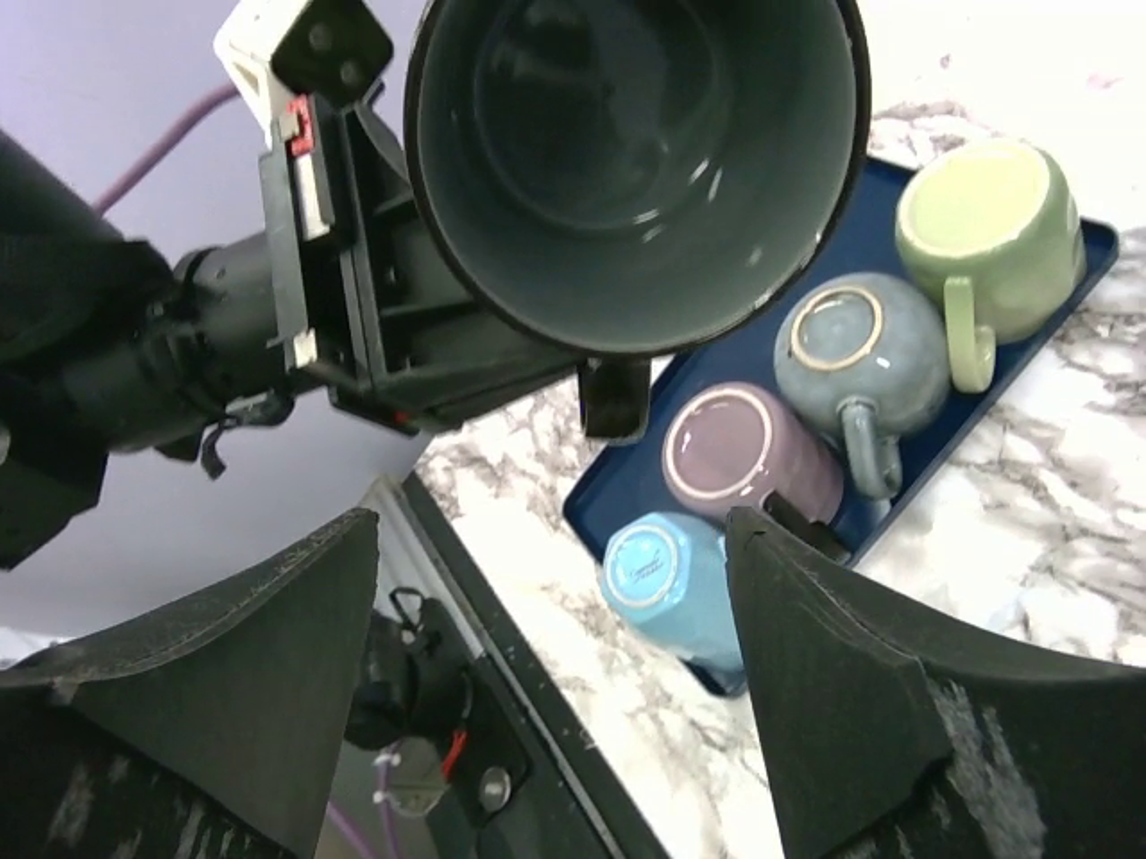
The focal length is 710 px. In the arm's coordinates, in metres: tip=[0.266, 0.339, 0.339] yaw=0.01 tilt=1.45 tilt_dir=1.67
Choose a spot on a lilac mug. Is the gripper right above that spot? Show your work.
Lilac mug: pixel (738, 448)
Where the gripper would land: (941, 721)
Gap right in the picture ~ -0.052 m
Gap up in the picture ~ 0.144 m
Picture right, in the arm's axes = (cos(yaw), sin(yaw)) = (cos(0.01), sin(0.01)) = (1.000, 0.010)
Picture up, in the arm's axes = (-sin(yaw), cos(yaw)) = (-0.010, 1.000)
Move = gap right * picture right + gap up * picture up = -0.052 * (1.000, 0.010) + 0.144 * (-0.010, 1.000) = (-0.053, 0.143) m
Goal = tip + move = (0.266, 0.339) + (-0.053, 0.143) = (0.213, 0.482) m
Distance to move = sqrt((-0.053)**2 + 0.143**2) = 0.153 m
Lined up (within 0.02 m)? 0.153 >= 0.02, so no
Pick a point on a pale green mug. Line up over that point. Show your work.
Pale green mug: pixel (989, 231)
Where the gripper would land: (941, 721)
Gap right in the picture ~ 0.104 m
Gap up in the picture ~ 0.211 m
Picture right, in the arm's axes = (cos(yaw), sin(yaw)) = (cos(0.01), sin(0.01)) = (1.000, 0.010)
Picture up, in the arm's axes = (-sin(yaw), cos(yaw)) = (-0.010, 1.000)
Move = gap right * picture right + gap up * picture up = 0.104 * (1.000, 0.010) + 0.211 * (-0.010, 1.000) = (0.102, 0.212) m
Goal = tip + move = (0.266, 0.339) + (0.102, 0.212) = (0.368, 0.551) m
Distance to move = sqrt(0.102**2 + 0.212**2) = 0.235 m
Already lined up (within 0.02 m)? 0.235 >= 0.02, so no
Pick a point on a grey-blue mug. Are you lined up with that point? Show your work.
Grey-blue mug: pixel (862, 348)
Where the gripper would land: (941, 721)
Gap right in the picture ~ 0.029 m, after correcting for the viewing angle (in raw pixels, the point is left of the landing spot)
Gap up in the picture ~ 0.176 m
Picture right, in the arm's axes = (cos(yaw), sin(yaw)) = (cos(0.01), sin(0.01)) = (1.000, 0.010)
Picture up, in the arm's axes = (-sin(yaw), cos(yaw)) = (-0.010, 1.000)
Move = gap right * picture right + gap up * picture up = 0.029 * (1.000, 0.010) + 0.176 * (-0.010, 1.000) = (0.027, 0.176) m
Goal = tip + move = (0.266, 0.339) + (0.027, 0.176) = (0.293, 0.515) m
Distance to move = sqrt(0.027**2 + 0.176**2) = 0.178 m
Lined up (within 0.02 m)? 0.178 >= 0.02, so no
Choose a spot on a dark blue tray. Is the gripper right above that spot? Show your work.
Dark blue tray: pixel (622, 487)
Where the gripper would land: (941, 721)
Gap right in the picture ~ -0.188 m
Gap up in the picture ~ 0.196 m
Picture right, in the arm's axes = (cos(yaw), sin(yaw)) = (cos(0.01), sin(0.01)) = (1.000, 0.010)
Picture up, in the arm's axes = (-sin(yaw), cos(yaw)) = (-0.010, 1.000)
Move = gap right * picture right + gap up * picture up = -0.188 * (1.000, 0.010) + 0.196 * (-0.010, 1.000) = (-0.190, 0.194) m
Goal = tip + move = (0.266, 0.339) + (-0.190, 0.194) = (0.076, 0.533) m
Distance to move = sqrt((-0.190)**2 + 0.194**2) = 0.272 m
Lined up (within 0.02 m)? 0.272 >= 0.02, so no
